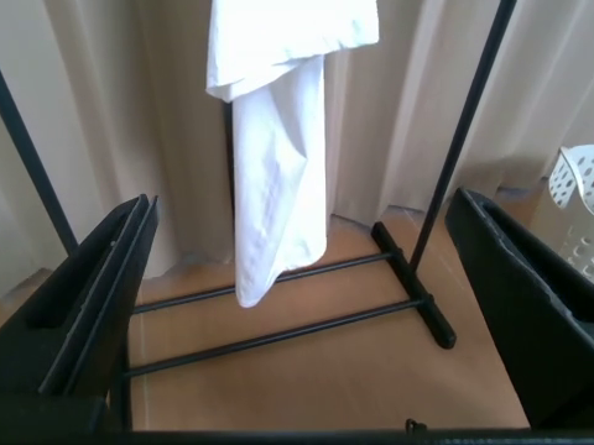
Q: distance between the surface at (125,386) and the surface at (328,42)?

32.7 inches

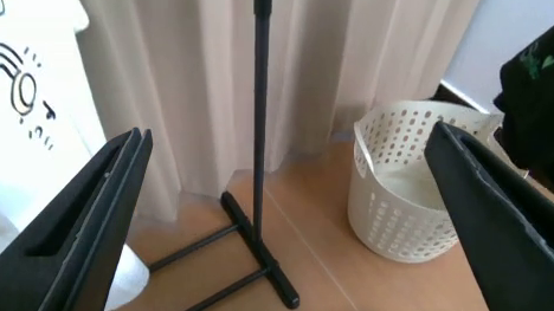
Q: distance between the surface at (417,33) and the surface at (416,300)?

31.5 inches

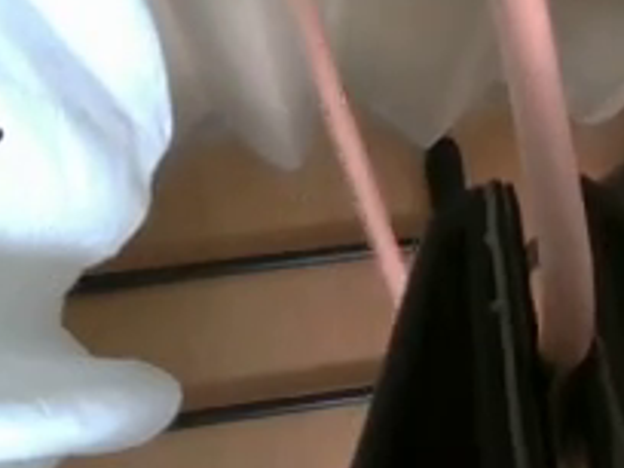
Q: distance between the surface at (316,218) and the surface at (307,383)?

7.5 inches

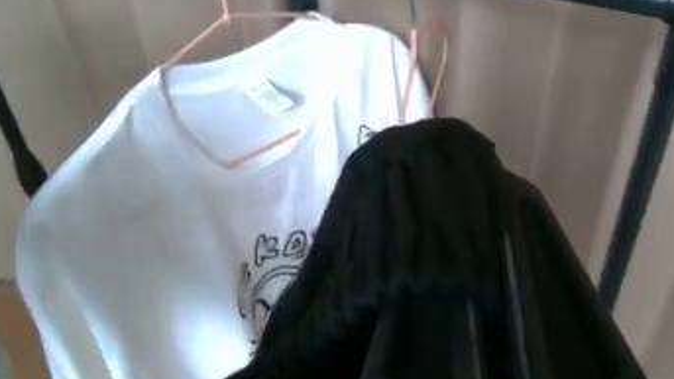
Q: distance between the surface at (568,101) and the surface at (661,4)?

13.4 inches

